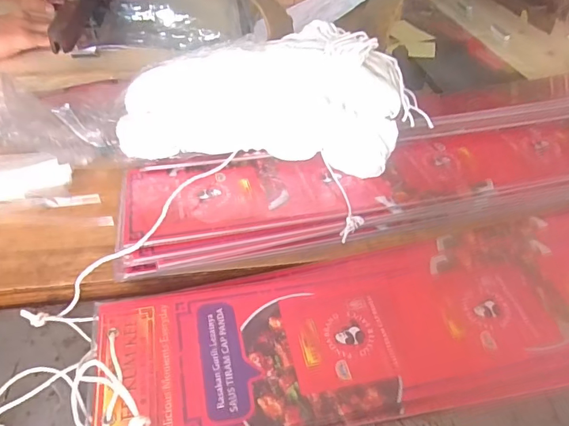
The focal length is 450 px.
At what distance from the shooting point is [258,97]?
0.402 m

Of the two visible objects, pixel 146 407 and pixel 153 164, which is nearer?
pixel 146 407

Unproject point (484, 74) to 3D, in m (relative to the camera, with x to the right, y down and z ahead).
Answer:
(0.279, -0.194, 0.628)

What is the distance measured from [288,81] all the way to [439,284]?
21.2 centimetres

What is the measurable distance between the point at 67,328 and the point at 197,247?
0.111 meters

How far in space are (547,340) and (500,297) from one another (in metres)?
0.041

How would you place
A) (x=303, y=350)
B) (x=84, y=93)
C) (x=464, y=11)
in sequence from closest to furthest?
(x=303, y=350) → (x=84, y=93) → (x=464, y=11)

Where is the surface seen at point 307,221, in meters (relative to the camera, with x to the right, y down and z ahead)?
(0.018, 0.007, 0.353)

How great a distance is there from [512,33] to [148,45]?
1.899 ft

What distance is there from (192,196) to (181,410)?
0.553 feet

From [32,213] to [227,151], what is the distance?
0.180m

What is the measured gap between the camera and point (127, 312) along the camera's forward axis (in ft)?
1.035

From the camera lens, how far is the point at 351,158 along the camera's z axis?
39.2cm

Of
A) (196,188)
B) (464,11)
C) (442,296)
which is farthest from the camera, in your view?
(464,11)

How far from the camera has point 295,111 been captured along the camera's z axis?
1.314ft

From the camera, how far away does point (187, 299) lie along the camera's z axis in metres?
0.327

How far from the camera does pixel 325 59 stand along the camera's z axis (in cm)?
38.3

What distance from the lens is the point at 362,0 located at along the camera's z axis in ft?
2.034

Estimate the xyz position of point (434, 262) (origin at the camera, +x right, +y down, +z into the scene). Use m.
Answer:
(0.121, 0.040, 0.362)

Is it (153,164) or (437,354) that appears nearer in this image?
(437,354)

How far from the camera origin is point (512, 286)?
350 millimetres

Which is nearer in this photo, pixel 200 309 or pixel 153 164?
pixel 200 309

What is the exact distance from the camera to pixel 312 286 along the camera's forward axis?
1.121 feet
